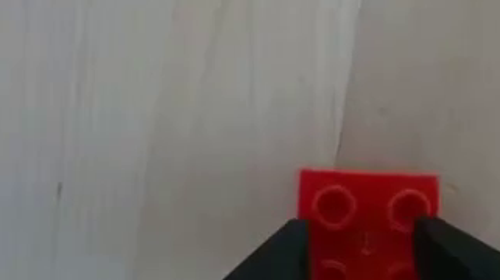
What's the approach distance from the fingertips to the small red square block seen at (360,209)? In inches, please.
0.3

